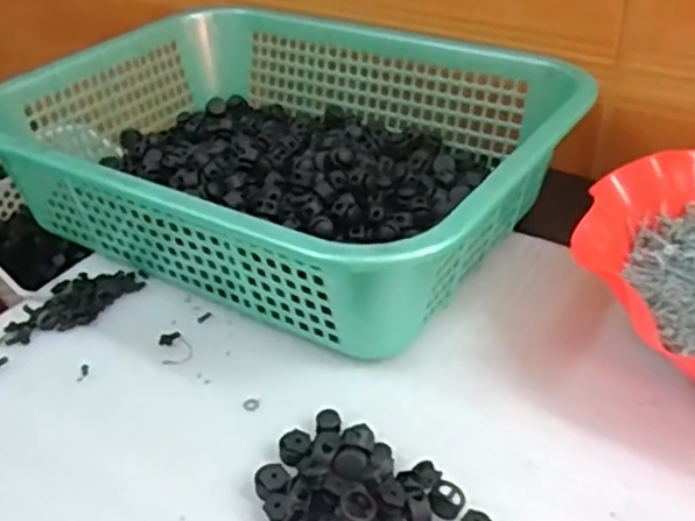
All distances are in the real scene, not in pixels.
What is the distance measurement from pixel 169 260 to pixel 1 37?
1058 mm

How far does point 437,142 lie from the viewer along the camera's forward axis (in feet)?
2.103

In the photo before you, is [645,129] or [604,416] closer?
[604,416]

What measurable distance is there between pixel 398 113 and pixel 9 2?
96.4cm

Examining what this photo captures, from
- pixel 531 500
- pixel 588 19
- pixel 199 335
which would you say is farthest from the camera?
pixel 588 19

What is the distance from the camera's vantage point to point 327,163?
585 millimetres

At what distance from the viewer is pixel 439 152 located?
2.055 feet

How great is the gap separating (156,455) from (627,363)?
27.5 cm

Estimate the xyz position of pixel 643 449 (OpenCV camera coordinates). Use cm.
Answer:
(15.5, 9.9, 41.6)

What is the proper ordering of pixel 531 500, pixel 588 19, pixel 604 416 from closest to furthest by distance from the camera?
pixel 531 500
pixel 604 416
pixel 588 19

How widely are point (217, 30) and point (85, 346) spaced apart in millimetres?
352

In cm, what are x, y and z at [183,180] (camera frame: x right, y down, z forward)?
(-12.2, -6.0, 58.3)

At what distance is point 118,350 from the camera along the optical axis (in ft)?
1.603

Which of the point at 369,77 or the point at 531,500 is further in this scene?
the point at 369,77

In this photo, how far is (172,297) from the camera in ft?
1.728

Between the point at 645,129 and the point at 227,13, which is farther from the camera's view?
the point at 227,13

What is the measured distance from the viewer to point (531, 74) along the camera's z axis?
59.7 centimetres

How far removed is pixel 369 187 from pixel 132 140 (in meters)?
0.232

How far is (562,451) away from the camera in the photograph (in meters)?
0.418

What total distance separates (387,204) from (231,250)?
0.460 feet

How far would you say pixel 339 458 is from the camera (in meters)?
0.386

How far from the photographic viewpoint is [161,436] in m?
0.435

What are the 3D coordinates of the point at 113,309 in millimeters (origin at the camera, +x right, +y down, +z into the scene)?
(-155, 33, 521)
